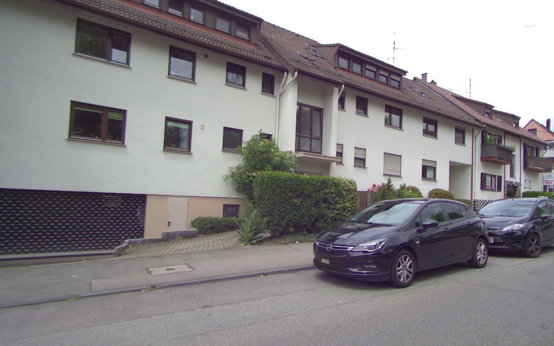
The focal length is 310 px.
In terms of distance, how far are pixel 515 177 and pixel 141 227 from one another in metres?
30.8

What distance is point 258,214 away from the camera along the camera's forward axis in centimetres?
960

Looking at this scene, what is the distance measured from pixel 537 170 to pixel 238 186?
105 feet

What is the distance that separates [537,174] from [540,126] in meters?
26.4

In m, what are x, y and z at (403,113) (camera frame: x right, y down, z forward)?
(7.75, -3.47, 19.25)

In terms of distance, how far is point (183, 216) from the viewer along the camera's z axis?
12370 mm

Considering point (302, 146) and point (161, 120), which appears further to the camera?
point (302, 146)

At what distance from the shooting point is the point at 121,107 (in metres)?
11.4

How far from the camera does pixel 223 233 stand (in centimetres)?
1096

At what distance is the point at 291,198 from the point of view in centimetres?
934

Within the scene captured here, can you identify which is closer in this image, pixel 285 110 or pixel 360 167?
pixel 285 110

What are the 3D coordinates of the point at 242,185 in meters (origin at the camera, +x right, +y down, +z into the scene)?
(-1.50, 0.52, 13.46)

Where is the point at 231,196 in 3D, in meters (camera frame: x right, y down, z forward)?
(-1.96, 0.98, 13.50)

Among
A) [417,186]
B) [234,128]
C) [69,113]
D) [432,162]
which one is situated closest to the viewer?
[69,113]

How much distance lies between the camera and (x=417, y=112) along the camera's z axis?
20.0m

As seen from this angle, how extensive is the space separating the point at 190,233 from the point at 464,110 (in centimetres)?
2271

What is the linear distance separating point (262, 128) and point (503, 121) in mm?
25914

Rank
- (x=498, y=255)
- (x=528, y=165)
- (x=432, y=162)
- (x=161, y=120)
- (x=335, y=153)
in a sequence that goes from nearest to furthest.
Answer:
1. (x=498, y=255)
2. (x=161, y=120)
3. (x=335, y=153)
4. (x=432, y=162)
5. (x=528, y=165)

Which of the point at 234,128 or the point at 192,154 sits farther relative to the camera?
the point at 234,128

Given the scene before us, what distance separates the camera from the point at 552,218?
841cm

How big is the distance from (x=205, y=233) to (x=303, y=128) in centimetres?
846

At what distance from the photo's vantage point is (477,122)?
23.1 meters

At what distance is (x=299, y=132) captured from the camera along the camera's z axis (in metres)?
15.1
